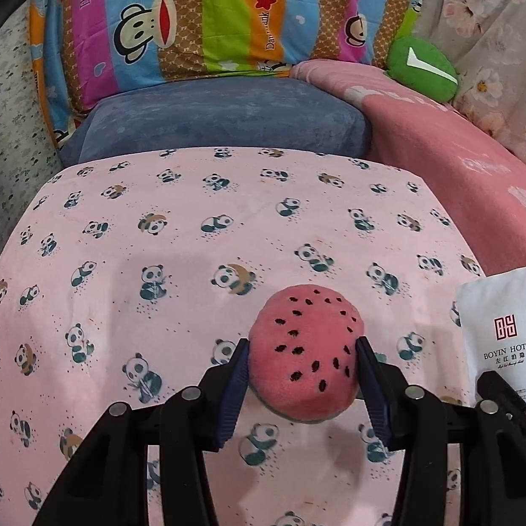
Prompt: Nearer to camera: the panda-print cloth, or the white plastic bag at x=502, y=310? Answer in a sentence.
Response: The closer one is the white plastic bag.

Prompt: I'd like to know the width of the plush watermelon toy at x=306, y=329. A rough figure will do. Answer in a sentence.
Response: My estimate is 0.04 m.

Prompt: hey which is further back, the plush watermelon toy at x=306, y=329 or the blue cushion
Answer in a sentence.
Response: The blue cushion, it's more distant.

